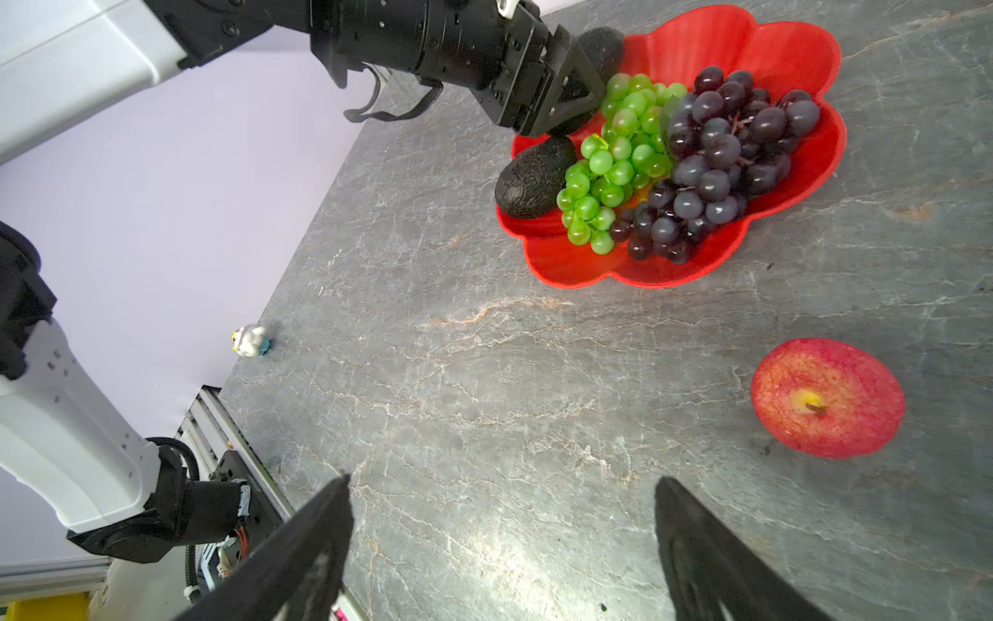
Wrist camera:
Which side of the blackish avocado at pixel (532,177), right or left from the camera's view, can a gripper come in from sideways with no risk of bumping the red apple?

left

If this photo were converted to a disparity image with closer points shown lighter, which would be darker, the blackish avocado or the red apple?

the blackish avocado

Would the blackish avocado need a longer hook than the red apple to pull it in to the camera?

yes

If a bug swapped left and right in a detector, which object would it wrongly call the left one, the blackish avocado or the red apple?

the red apple

